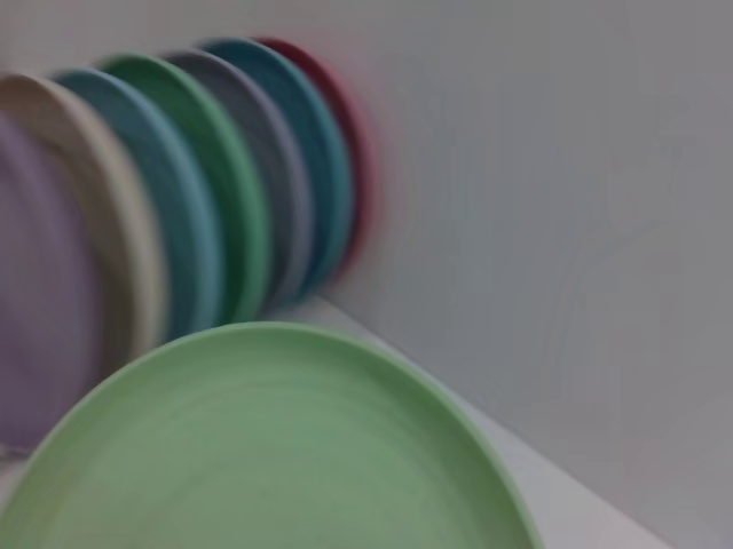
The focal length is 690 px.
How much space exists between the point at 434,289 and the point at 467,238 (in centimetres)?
5.0

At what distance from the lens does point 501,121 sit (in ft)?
1.322

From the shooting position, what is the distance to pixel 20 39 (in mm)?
693

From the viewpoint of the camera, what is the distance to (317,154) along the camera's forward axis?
1.385ft

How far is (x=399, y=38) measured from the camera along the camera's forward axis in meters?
0.435

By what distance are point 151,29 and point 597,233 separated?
0.396 meters

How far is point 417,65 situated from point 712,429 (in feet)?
0.878

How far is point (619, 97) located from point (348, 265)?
0.764ft

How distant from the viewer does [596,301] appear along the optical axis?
390 millimetres

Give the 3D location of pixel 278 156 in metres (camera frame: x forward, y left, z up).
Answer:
(0.397, 0.055, 0.069)

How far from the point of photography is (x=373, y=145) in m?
0.466

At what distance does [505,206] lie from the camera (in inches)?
16.23

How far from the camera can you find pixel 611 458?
415 mm

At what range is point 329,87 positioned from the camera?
0.447 m

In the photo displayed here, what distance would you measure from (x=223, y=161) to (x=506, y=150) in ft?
0.529

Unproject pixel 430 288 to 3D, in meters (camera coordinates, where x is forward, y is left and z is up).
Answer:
(0.472, -0.038, -0.009)

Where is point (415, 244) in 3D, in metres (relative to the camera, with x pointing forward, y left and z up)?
(0.468, -0.028, 0.022)

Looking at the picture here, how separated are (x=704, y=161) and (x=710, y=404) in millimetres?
126
